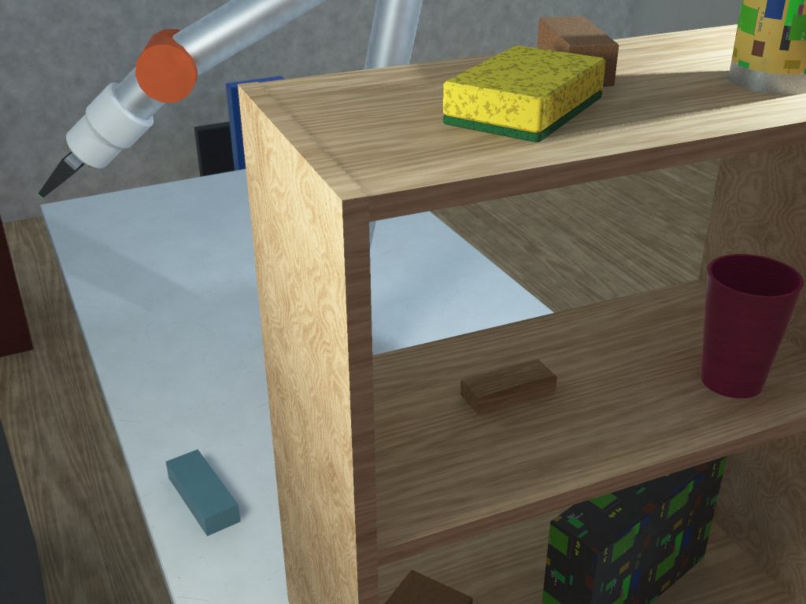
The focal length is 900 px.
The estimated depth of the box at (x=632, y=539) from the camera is 87 cm.
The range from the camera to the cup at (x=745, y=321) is 77 cm.
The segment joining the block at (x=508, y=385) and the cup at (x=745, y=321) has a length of 21 cm.
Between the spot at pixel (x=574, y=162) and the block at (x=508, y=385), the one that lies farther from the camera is the block at (x=508, y=385).
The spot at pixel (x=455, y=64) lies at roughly 75 cm from the camera.
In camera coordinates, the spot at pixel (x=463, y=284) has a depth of 161 cm.
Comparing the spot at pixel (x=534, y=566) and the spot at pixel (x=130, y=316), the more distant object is the spot at pixel (x=130, y=316).
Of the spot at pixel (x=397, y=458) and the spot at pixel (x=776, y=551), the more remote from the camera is the spot at pixel (x=776, y=551).
